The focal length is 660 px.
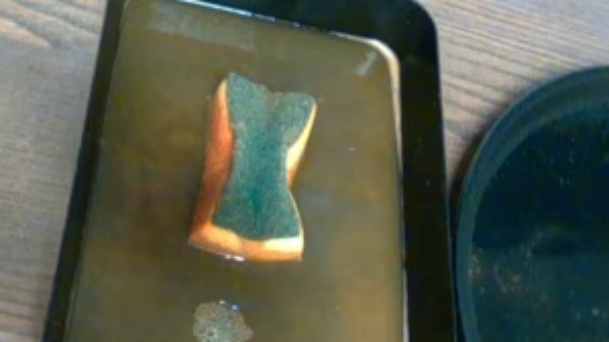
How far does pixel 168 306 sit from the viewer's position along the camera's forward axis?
31.0 cm

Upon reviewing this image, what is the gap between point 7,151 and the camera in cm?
32.3

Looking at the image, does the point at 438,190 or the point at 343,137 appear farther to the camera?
the point at 343,137

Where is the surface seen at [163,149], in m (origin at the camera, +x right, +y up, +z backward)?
(-0.075, 0.011, -0.349)

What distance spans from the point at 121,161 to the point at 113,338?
9.4 centimetres

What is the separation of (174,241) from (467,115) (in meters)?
0.213

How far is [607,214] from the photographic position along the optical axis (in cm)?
43.6

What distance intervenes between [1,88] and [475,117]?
286 millimetres

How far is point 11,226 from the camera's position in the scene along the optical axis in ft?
1.002

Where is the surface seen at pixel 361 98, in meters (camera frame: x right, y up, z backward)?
(0.032, 0.042, -0.410)

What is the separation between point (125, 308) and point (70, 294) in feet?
0.087

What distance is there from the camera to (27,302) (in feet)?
0.957

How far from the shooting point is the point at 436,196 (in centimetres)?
35.8

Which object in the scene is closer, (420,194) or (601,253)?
(420,194)

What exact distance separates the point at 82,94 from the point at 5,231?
0.291 feet

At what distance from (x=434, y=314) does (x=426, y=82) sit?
13.7cm

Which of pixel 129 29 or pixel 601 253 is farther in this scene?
pixel 601 253

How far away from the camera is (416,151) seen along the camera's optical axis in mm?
387

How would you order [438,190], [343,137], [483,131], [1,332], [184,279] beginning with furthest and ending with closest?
[483,131] > [343,137] > [438,190] > [184,279] > [1,332]

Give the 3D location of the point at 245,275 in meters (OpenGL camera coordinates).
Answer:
(-0.031, -0.053, -0.332)

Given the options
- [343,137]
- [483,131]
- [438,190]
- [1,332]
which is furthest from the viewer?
[483,131]

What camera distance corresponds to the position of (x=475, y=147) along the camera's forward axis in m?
0.430

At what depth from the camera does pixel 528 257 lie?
39.7cm
